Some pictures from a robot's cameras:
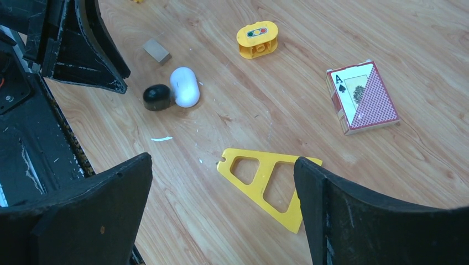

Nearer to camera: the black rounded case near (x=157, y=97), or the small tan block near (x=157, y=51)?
The black rounded case.

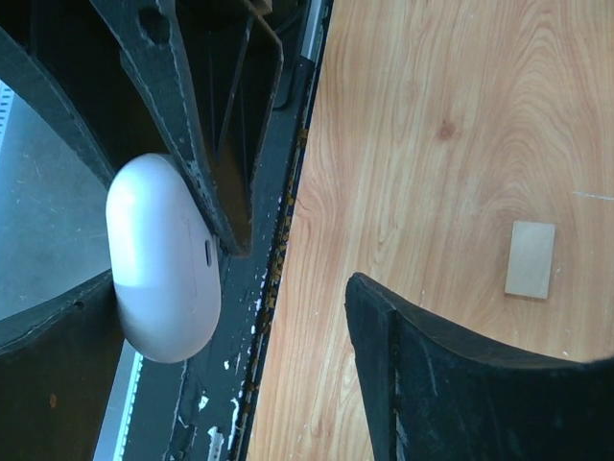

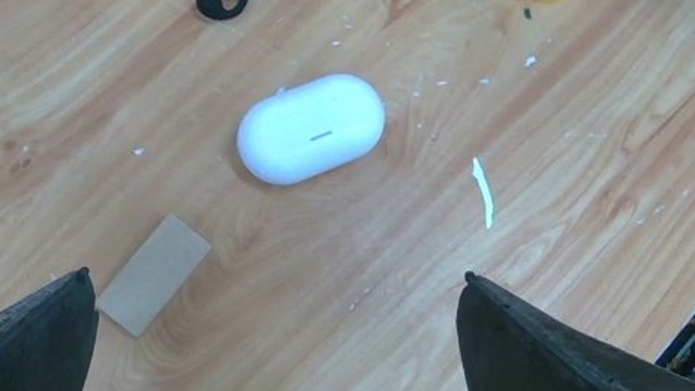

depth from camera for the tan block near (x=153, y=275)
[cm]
27.6 cm.

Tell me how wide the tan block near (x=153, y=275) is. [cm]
2.4 cm.

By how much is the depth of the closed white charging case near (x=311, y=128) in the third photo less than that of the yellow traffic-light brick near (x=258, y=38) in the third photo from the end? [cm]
7.3 cm.

